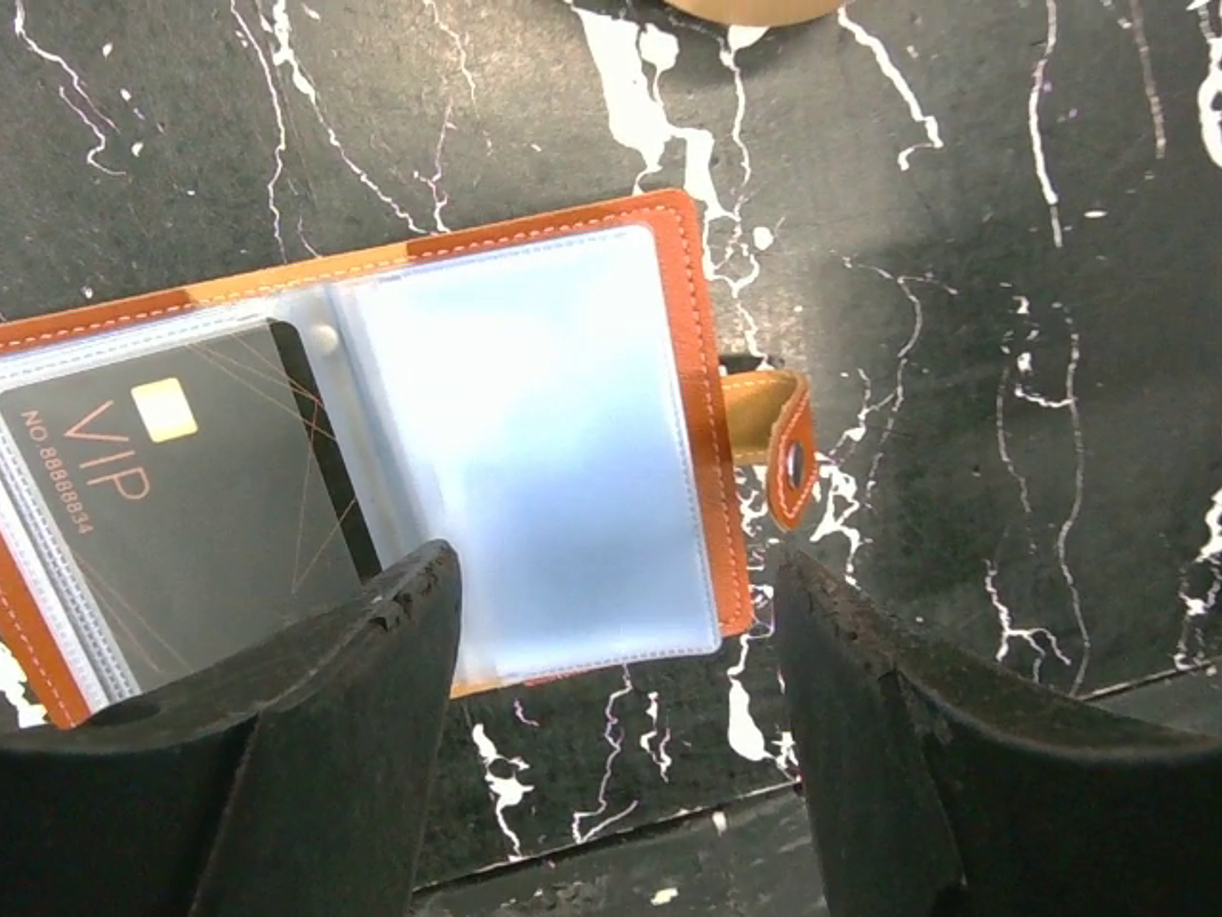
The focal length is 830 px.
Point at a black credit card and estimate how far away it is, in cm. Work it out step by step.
Pixel: (178, 447)
Edges: (68, 544), (333, 436)
Apparent size = sqrt((333 - 68)^2 + (544 - 436)^2) = 286 px
Physical size: about 5.3 cm
Depth = focal length * physical size / apparent size = 830 * 5.3 / 286 = 15.4 cm
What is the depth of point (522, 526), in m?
0.168
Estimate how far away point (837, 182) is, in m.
0.176
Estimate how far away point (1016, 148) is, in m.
0.181
